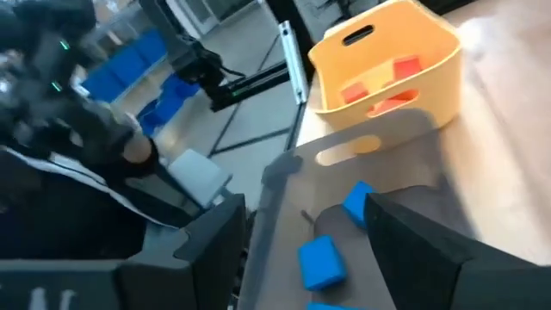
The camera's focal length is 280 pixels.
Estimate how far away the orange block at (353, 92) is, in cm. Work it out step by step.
True span ≈ 2.8 cm
Opposite edges: (344, 98), (364, 87)
Span in the image = √((364 − 344)² + (98 − 87)²) = 23 px
Depth = focal length × true span / span in the image = 280 × 2.8 / 23 = 34.1 cm
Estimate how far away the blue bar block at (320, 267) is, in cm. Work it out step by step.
True span ≈ 3.7 cm
Opposite edges: (310, 242), (328, 285)
Span in the image = √((328 − 310)² + (285 − 242)²) = 47 px
Depth = focal length × true span / span in the image = 280 × 3.7 / 47 = 22.0 cm
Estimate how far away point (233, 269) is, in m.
0.09
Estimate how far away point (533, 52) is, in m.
0.28
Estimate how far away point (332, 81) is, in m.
0.40
